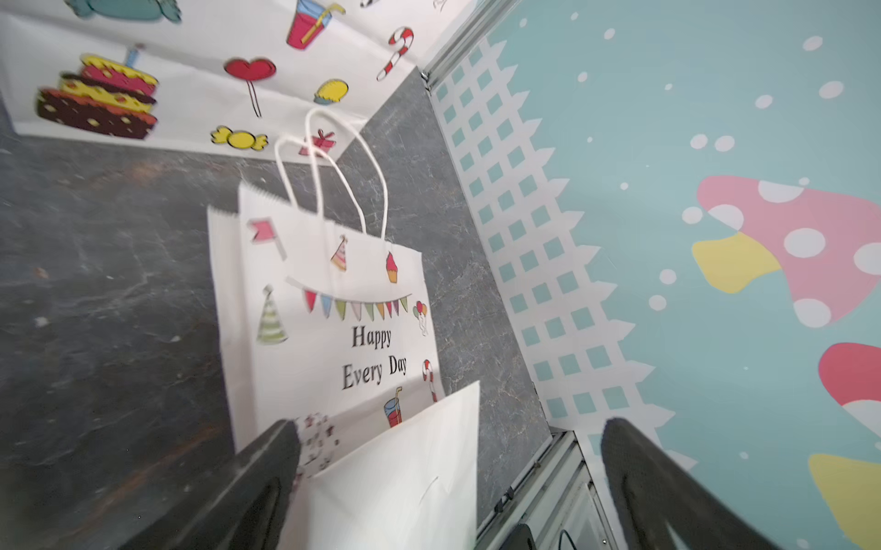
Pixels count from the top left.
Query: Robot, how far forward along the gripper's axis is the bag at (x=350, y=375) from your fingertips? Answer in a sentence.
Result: Counting only the direction the gripper points, the bag at (x=350, y=375) is ahead of the jaw tips by 128 mm.
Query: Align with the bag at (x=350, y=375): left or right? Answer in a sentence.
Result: From the hand's current position, the bag at (x=350, y=375) is to the left.
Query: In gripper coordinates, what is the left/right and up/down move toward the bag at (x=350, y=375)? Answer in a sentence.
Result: Aligning the claw with the bag at (x=350, y=375) in the gripper's own frame takes 78 mm to the left and 102 mm down.
